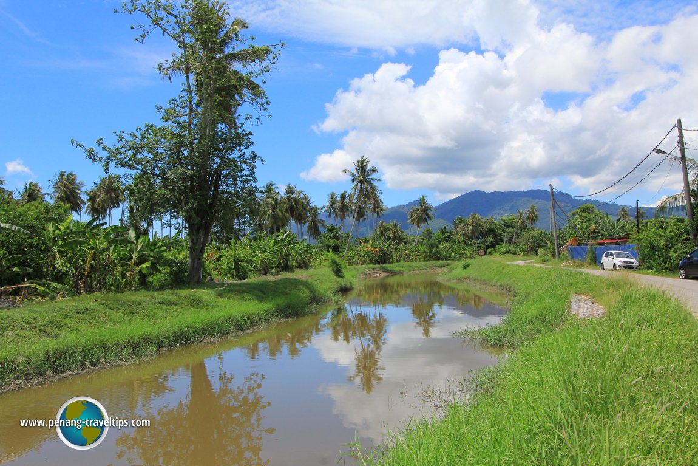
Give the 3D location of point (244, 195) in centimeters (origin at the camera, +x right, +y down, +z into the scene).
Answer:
(-502, -179, 2006)

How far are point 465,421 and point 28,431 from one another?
23.5ft

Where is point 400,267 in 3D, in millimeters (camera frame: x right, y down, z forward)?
(6952, 4554, 55688)

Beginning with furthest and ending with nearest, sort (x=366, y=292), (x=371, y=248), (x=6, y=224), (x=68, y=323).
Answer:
(x=371, y=248)
(x=366, y=292)
(x=6, y=224)
(x=68, y=323)

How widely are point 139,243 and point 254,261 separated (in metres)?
11.6

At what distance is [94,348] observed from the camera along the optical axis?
10.4 metres

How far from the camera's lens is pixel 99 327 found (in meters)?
11.3

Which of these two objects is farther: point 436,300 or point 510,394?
point 436,300

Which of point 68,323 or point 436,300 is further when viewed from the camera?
point 436,300

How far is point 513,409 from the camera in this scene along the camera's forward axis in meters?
4.77

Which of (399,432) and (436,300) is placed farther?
(436,300)

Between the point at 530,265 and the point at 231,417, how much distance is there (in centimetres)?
2743

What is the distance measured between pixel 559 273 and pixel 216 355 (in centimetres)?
1604

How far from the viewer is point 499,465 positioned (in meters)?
3.65

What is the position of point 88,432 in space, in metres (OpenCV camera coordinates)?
(-4.18, 3.20, 6.66)

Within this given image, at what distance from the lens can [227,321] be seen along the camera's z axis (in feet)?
48.4

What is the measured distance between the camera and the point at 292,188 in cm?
5825

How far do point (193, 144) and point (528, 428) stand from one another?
716 inches

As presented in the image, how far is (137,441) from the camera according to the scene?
22.1 feet

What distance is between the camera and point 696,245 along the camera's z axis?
20719 millimetres

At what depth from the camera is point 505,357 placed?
10438mm

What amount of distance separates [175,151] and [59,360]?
11161mm

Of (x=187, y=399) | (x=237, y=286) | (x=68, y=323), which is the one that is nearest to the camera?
(x=187, y=399)
